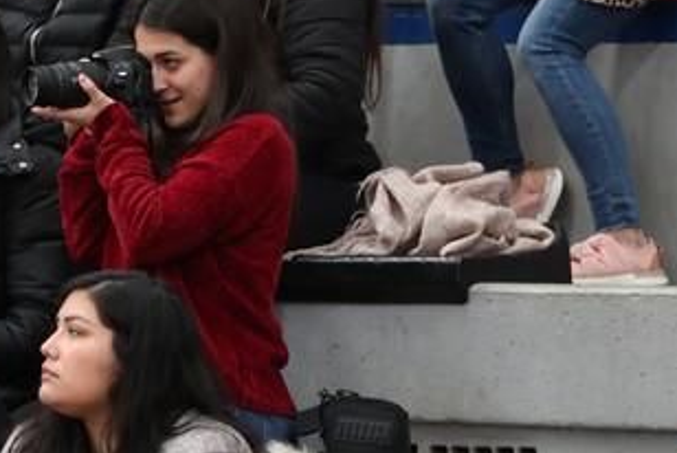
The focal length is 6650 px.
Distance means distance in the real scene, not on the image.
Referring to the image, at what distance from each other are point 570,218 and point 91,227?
257cm

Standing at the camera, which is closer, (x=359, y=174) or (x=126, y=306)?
(x=126, y=306)

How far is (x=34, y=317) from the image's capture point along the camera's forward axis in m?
14.4

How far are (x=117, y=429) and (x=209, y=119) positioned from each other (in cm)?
158

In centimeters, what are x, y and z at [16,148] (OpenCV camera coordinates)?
(-72, -17, 1477)

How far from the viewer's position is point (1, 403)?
1358 centimetres

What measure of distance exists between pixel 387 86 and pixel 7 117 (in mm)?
2586

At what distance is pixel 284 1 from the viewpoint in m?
15.2

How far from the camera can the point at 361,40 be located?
50.5 ft

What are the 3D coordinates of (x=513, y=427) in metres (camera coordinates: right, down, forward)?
(0.39, 0.45, 14.90)

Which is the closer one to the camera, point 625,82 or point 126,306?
point 126,306

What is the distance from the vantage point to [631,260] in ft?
51.2

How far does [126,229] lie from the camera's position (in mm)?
13754

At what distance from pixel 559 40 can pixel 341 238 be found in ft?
2.37

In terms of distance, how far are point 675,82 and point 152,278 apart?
3675mm

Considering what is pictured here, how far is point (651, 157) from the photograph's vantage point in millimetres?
16705

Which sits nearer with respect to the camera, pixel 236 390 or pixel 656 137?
pixel 236 390

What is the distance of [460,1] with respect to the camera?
52.8 ft

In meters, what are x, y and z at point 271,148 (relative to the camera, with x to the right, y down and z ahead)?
(-0.14, -0.16, 13.94)

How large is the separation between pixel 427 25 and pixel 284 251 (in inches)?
110

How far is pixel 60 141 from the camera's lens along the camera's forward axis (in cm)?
1512
